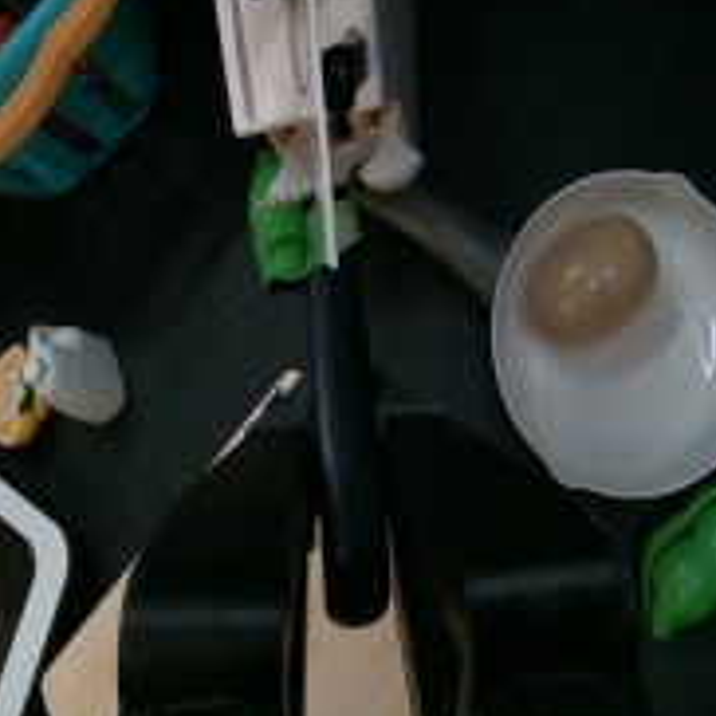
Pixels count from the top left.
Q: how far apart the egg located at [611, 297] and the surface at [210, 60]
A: 10.6 in
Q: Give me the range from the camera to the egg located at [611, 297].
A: 11.1 in
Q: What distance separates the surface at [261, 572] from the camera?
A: 3.0 in
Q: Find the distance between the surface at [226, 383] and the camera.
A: 14.1 in
